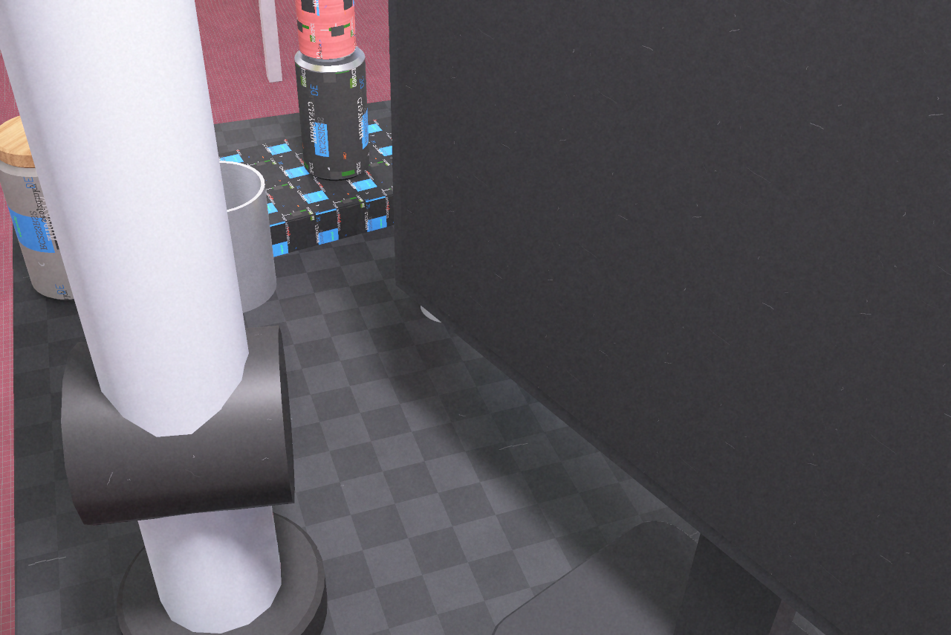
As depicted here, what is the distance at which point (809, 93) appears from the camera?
37.6 centimetres

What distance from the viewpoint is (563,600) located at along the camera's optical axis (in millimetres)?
648

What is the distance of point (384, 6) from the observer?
372.5 centimetres

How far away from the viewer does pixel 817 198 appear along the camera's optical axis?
39.2 cm

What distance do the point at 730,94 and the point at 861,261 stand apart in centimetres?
8.5

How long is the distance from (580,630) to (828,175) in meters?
0.360

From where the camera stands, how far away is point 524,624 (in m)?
0.633

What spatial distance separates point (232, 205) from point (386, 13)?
295.5 cm

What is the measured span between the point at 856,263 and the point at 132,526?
52.2 centimetres

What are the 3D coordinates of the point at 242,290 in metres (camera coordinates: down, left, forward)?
(-0.024, 0.203, 0.869)

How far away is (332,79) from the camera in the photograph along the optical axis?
0.921 m

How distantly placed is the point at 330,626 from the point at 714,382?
310 mm

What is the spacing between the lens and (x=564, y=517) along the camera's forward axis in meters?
0.715

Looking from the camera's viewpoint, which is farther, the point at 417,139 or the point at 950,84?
the point at 417,139

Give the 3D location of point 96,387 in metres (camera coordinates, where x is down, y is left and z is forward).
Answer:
(0.034, 0.186, 0.489)

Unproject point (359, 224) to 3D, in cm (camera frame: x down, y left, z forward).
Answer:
(-9.1, 11.4, 97.7)

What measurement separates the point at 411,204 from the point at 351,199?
341 mm

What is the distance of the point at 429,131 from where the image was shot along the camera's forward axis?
589 mm

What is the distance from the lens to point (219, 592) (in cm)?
57.1

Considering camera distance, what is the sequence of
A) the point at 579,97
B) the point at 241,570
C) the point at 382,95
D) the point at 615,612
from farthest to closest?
the point at 382,95
the point at 615,612
the point at 241,570
the point at 579,97

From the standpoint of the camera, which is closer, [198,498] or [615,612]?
[198,498]

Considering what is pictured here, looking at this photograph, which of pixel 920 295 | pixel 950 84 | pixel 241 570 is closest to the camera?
pixel 950 84
